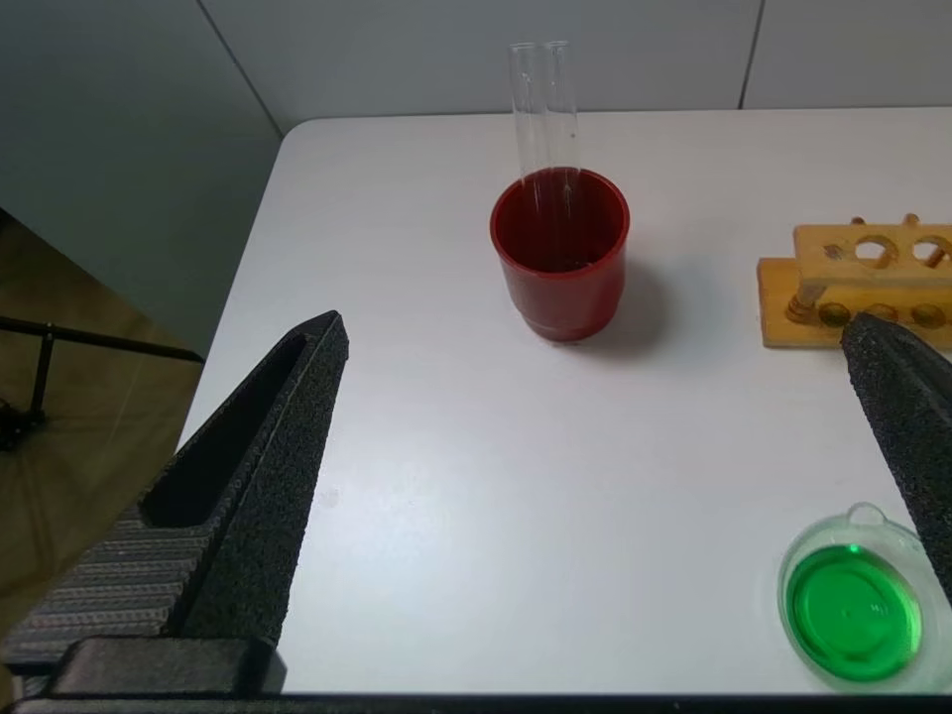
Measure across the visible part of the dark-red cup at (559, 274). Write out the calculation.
Actual size ≈ 11.0 cm
Endpoints: (559, 169), (559, 340)
Size in pixels = 340 − 169 = 171 px
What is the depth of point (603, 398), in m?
0.421
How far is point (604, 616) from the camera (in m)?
0.360
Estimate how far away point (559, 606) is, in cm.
36.5
